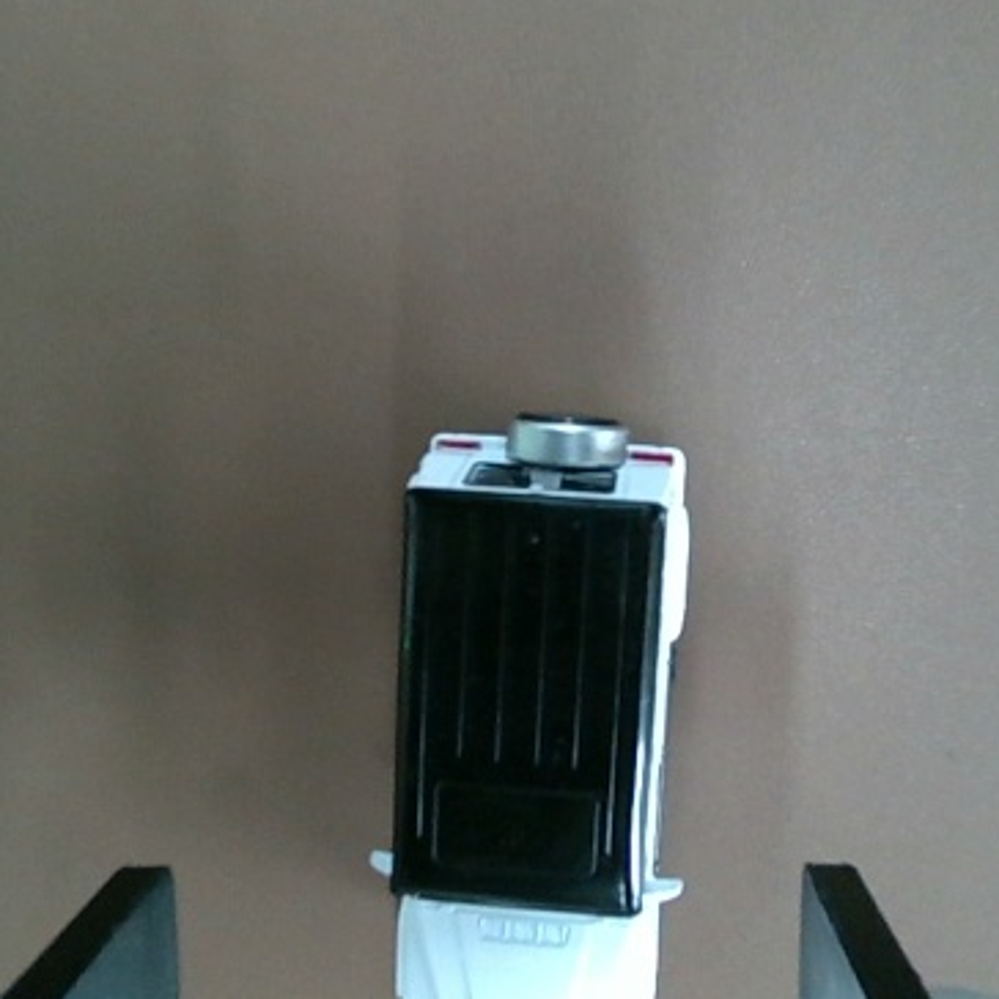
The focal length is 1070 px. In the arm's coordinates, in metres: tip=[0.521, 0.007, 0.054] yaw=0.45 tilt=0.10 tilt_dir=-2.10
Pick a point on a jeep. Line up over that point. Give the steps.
Jeep: at (536, 761)
Going straight down, the gripper lands at: (501, 848)
Error right in the image ≈ 0.006 m
Error up in the image ≈ 0.015 m
Image right, in the arm's axes = (cos(yaw), sin(yaw)) = (cos(0.45), sin(0.45)) = (0.900, 0.435)
Image up, in the arm's axes = (-sin(yaw), cos(yaw)) = (-0.435, 0.900)
Move = error right * image right + error up * image up = 0.006 * (0.900, 0.435) + 0.015 * (-0.435, 0.900) = (-0.001, 0.016) m
Target = tip + move = (0.521, 0.007) + (-0.001, 0.016) = (0.520, 0.023) m
Distance to move = sqrt((-0.001)^2 + 0.016^2) = 0.016 m
Lined up already (within 0.02 m)? 0.016 < 0.02, so yes
